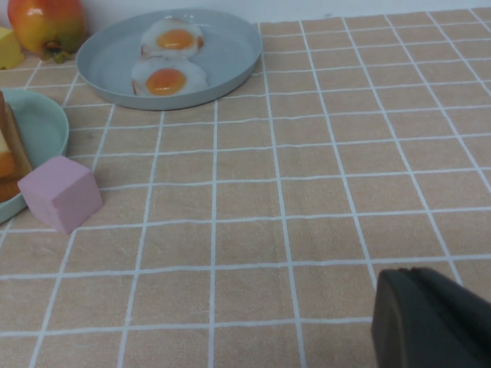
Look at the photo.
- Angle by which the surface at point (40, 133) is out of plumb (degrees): 82
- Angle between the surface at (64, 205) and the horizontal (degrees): 89
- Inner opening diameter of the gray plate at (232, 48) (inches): 7.1
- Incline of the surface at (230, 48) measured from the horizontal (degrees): 6
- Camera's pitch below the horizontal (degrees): 42
